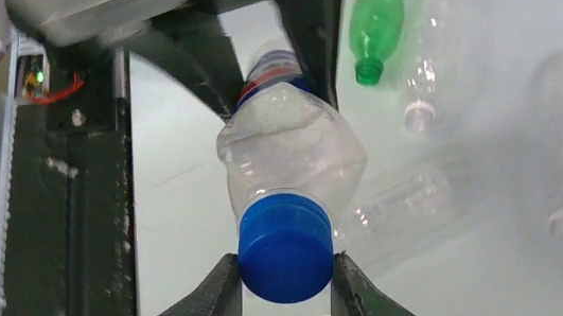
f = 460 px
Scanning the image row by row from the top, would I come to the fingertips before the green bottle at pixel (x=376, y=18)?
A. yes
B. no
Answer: B
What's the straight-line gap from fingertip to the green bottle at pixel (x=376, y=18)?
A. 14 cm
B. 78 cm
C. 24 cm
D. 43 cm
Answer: D
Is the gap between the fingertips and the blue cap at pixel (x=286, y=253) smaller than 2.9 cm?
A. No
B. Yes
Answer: B
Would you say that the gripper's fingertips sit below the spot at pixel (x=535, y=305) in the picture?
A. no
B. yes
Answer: A
